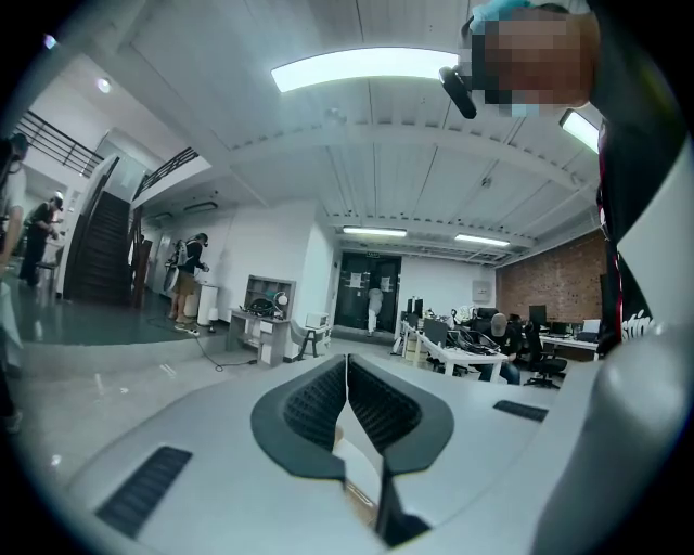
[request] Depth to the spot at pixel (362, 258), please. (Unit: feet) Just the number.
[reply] 18.4
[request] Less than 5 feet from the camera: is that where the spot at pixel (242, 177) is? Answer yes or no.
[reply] no
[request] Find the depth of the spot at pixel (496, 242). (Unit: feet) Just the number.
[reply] 9.3
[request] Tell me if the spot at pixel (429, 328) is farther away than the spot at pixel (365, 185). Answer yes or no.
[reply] no
